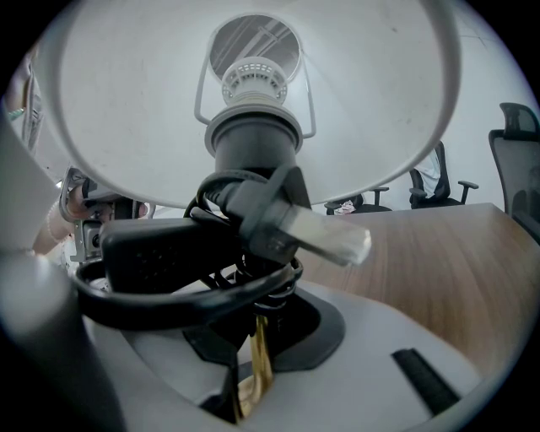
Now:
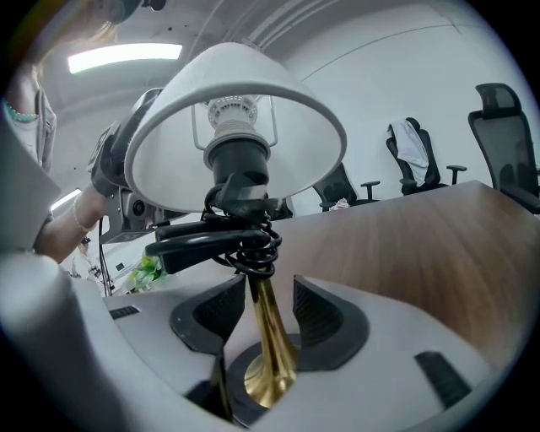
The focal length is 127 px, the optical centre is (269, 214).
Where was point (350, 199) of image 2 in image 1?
[356, 203]
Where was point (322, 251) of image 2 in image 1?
[324, 260]
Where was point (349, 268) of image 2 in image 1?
[353, 286]
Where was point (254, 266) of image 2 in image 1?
moved
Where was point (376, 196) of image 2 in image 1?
[383, 202]
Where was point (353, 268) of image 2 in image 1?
[356, 287]
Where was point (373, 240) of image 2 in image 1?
[381, 256]
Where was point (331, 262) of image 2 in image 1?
[333, 276]
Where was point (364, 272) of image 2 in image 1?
[368, 293]
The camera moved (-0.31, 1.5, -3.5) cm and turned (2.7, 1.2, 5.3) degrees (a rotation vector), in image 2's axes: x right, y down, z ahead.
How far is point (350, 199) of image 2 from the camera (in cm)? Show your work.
In image 1: (356, 203)
Lens distortion: too large to triangulate
Estimated depth ≈ 138.1 cm
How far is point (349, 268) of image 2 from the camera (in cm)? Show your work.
In image 1: (353, 286)
Lens distortion: too large to triangulate
Estimated depth ≈ 21.9 cm
